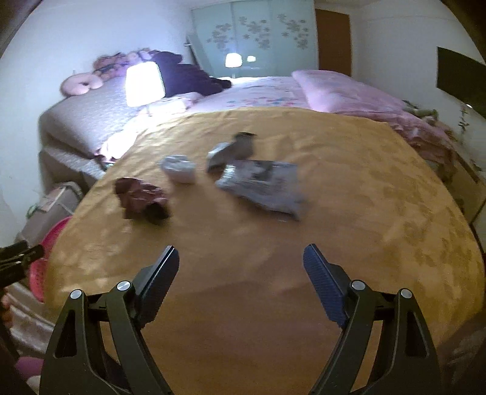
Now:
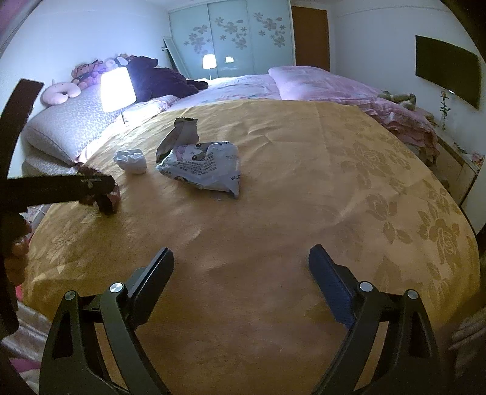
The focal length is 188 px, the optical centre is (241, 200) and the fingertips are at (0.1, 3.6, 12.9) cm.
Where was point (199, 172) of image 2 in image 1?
[264, 193]
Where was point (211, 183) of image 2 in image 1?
[277, 205]
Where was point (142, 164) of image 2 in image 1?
[192, 174]
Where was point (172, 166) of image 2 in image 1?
[236, 184]
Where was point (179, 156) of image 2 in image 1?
[239, 172]
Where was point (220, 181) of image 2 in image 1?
[285, 203]
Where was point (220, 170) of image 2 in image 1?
[286, 194]
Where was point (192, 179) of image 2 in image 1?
[256, 199]
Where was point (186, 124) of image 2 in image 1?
[243, 138]
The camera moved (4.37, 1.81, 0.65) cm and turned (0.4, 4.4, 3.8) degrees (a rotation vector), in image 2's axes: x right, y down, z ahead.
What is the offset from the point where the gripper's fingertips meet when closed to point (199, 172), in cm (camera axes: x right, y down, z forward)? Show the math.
In image 1: (264, 193)
Lens distortion: small
With the camera's turn undone = (264, 193) rotated by (-0.4, -4.4, -3.8) degrees = (249, 193)
Disparity in x = 249 − 199 = 50 px
Pixels from centre = 249 − 241 = 8 px
Depth = (focal length × move right − pixels from centre × move ahead) ÷ disparity = (188 × 4.37 − 8 × 0.65) ÷ 50 = (821.56 − 5.2) ÷ 50 = 816.36 ÷ 50 = 16.3 cm
Right of the camera = (x − centre x) × depth ÷ focal length = (199 − 241) × 16.3 ÷ 188 = -3.6 cm
Down from the camera = (y − centre y) × depth ÷ focal length = (172 − 200) × 16.3 ÷ 188 = -2.4 cm
Offset = (right, down, depth) − fingertips = (-3.6, -2.4, 16.3) − (0.1, 3.6, 12.9) = (-3.7, -6.0, 3.4) cm
If I closed now, would that point be between the fingertips? no
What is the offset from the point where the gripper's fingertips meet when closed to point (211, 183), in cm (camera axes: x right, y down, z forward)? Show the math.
In image 1: (277, 205)
Lens distortion: small
With the camera's turn undone = (277, 205) rotated by (-0.4, -4.4, -3.8) degrees = (263, 204)
Disparity in x = 263 − 211 = 52 px
Pixels from centre = 263 − 241 = 22 px
Depth = (focal length × move right − pixels from centre × move ahead) ÷ disparity = (188 × 4.37 − 22 × 0.65) ÷ 52 = (821.56 − 14.3) ÷ 52 = 807.26 ÷ 52 = 15.5 cm
Right of the camera = (x − centre x) × depth ÷ focal length = (211 − 241) × 15.5 ÷ 188 = -2.5 cm
Down from the camera = (y − centre y) × depth ÷ focal length = (183 − 200) × 15.5 ÷ 188 = -1.4 cm
Offset = (right, down, depth) − fingertips = (-2.5, -1.4, 15.5) − (0.1, 3.6, 12.9) = (-2.6, -5.0, 2.6) cm
If I closed now, would that point be between the fingertips? no
